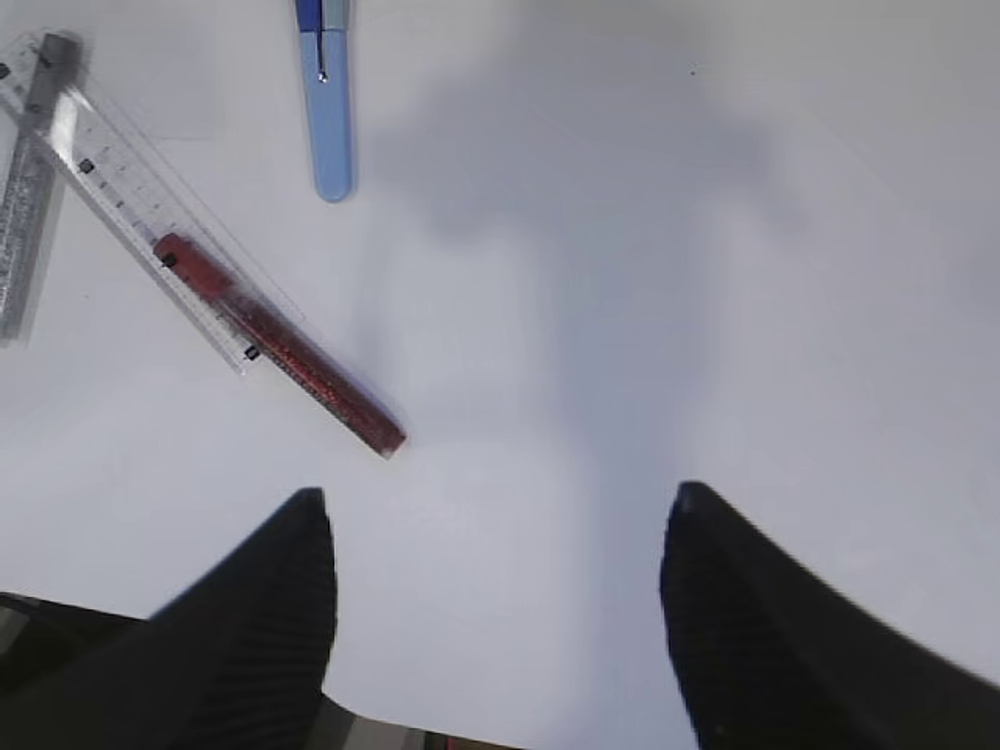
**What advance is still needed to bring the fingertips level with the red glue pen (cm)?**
19.5 centimeters.

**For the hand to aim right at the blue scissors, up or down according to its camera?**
Go up to aim at the blue scissors.

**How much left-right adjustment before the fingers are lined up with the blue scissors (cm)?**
6.6 centimeters left.

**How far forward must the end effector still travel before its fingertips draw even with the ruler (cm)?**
22.6 centimeters.

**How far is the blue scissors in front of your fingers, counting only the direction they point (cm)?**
23.5 centimeters forward.

